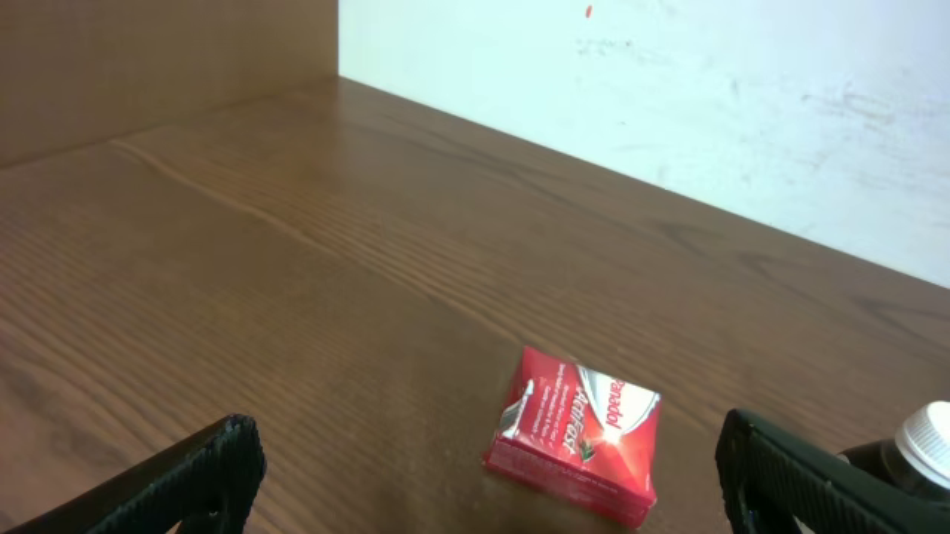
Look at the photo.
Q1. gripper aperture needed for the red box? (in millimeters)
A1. 78 mm

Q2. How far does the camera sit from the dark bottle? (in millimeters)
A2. 195 mm

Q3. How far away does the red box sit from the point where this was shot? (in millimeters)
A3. 249 mm

